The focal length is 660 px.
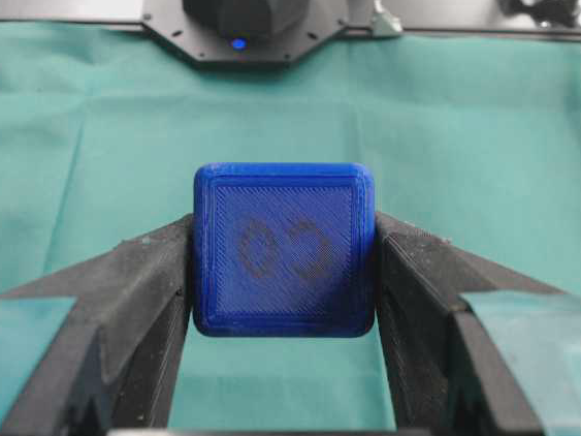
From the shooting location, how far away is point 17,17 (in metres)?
0.625

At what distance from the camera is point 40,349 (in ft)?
0.291

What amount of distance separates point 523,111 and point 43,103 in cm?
42.4

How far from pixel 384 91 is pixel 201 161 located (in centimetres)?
18.2

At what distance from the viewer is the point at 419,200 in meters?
0.525

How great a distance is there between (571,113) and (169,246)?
0.544 metres

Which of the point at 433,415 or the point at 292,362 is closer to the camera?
the point at 433,415

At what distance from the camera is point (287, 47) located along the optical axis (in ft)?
1.955

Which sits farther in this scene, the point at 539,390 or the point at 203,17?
the point at 203,17

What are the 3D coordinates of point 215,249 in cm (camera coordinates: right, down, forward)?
(-1.7, 0.7, 15.1)

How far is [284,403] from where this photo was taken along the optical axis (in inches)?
16.53

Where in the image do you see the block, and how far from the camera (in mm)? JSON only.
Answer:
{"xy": [283, 248], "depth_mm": 151}

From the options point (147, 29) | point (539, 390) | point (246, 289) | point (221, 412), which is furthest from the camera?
point (147, 29)

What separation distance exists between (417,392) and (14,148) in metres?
0.480

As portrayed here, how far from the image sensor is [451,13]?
0.675 metres

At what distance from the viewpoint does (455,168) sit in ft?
1.800

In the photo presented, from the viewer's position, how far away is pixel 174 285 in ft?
0.464

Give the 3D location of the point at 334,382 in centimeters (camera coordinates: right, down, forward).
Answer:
(2.9, 10.7, 43.0)
